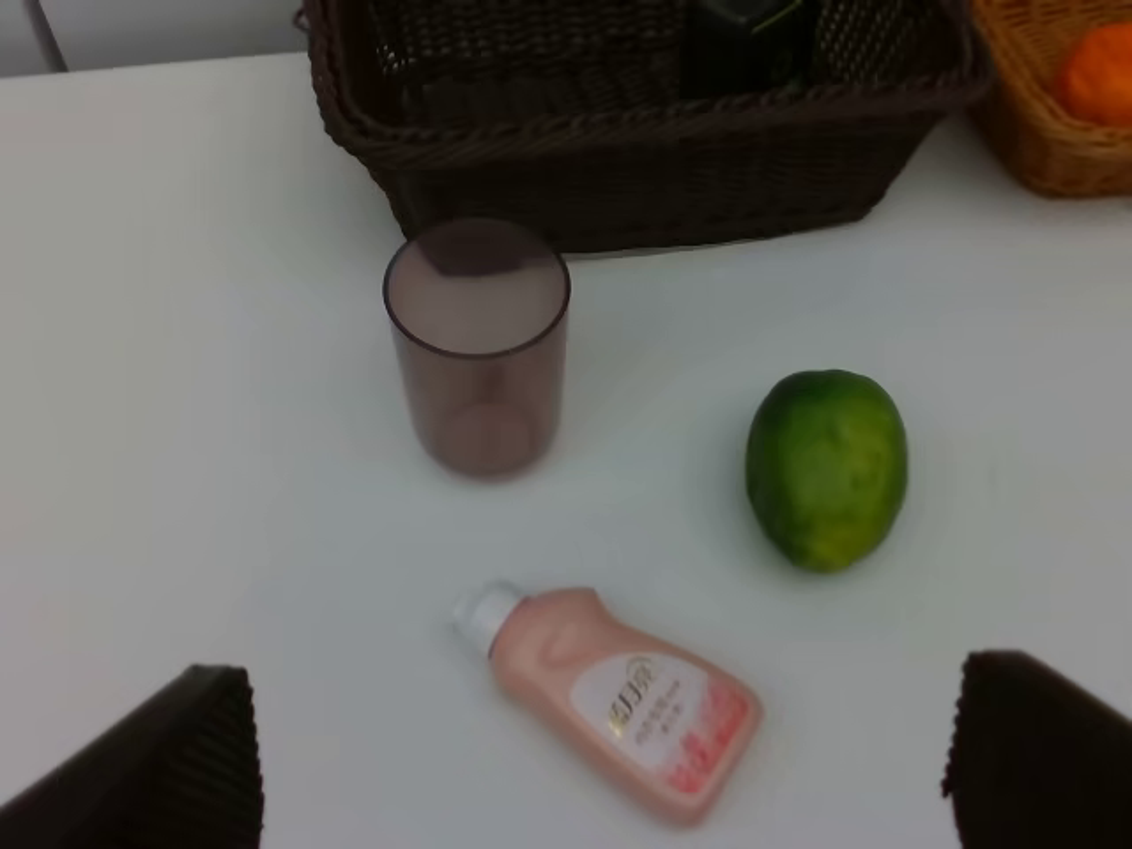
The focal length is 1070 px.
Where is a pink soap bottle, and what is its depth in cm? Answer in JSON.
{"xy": [611, 696], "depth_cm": 37.9}
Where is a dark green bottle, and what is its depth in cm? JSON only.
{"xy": [747, 39], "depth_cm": 49.6}
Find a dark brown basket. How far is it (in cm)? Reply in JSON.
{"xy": [655, 168], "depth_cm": 47.5}
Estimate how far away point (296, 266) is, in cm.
52.1
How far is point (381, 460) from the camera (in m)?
0.465
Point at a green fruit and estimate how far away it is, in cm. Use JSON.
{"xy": [826, 467], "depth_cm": 40.7}
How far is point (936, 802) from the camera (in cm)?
39.8
